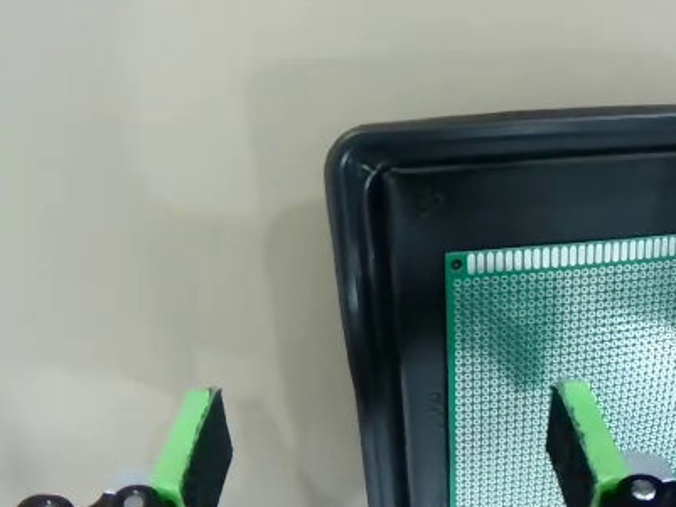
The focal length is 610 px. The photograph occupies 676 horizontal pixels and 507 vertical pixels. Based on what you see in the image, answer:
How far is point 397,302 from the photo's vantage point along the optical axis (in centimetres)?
15.6

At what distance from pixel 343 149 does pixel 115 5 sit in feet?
0.245

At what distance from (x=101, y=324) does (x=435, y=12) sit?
0.403ft

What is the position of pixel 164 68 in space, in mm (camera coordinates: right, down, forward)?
(-44, -45, 143)

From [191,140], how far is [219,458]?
0.255ft

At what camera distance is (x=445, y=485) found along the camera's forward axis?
17.4cm

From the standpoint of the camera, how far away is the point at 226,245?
15.6cm

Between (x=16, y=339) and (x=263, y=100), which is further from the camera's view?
(x=16, y=339)

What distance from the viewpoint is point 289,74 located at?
0.142 metres

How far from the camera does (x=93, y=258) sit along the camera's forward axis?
0.518 ft

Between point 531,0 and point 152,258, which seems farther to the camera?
point 152,258

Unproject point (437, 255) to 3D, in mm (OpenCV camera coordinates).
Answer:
(25, 1, 153)

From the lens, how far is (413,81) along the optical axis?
0.466 ft

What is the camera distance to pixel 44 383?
0.170m

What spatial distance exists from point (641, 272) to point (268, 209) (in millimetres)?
103

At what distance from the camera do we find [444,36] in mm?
138

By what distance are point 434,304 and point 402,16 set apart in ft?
0.242

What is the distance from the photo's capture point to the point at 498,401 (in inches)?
6.54

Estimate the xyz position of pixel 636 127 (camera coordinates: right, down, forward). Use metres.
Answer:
(0.062, -0.026, 0.114)

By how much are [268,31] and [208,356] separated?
0.088 m
